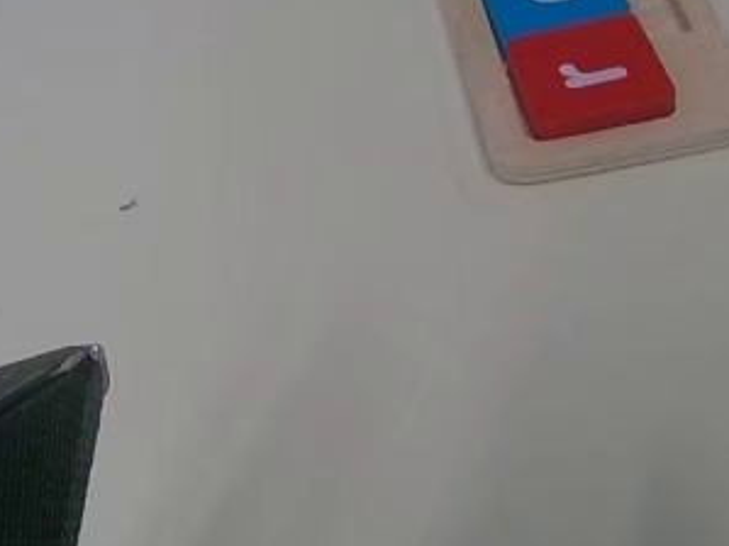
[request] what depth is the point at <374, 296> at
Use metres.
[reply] 0.202 metres
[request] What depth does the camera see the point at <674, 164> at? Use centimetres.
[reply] 21.1 centimetres
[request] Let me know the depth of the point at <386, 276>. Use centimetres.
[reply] 20.5 centimetres
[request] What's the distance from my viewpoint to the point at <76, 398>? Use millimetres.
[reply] 96 millimetres
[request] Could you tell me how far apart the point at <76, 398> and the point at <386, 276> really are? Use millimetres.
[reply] 115 millimetres
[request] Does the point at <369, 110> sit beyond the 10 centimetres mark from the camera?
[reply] Yes
